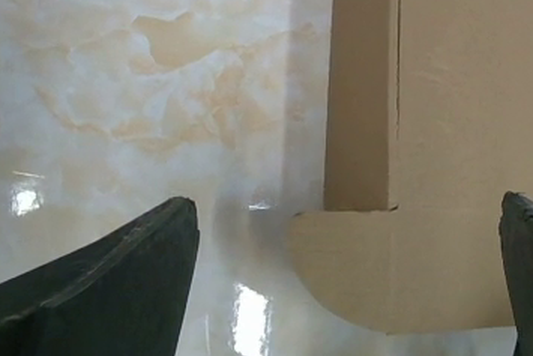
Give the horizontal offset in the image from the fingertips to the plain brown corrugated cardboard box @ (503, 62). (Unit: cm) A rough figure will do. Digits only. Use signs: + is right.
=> 9
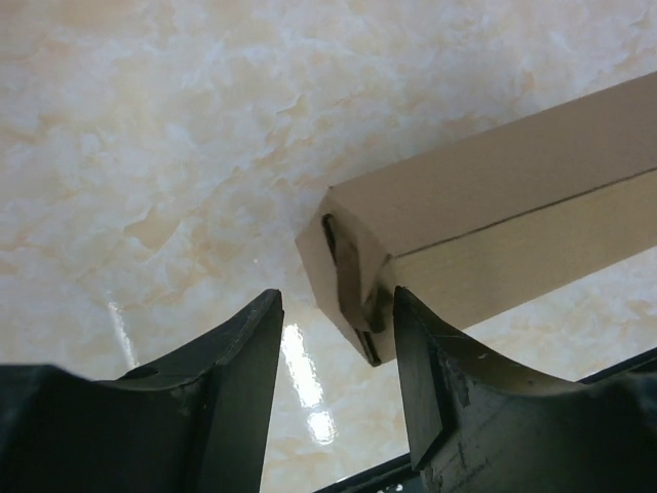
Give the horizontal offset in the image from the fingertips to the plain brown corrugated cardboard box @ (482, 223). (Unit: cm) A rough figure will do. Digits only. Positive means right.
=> 5
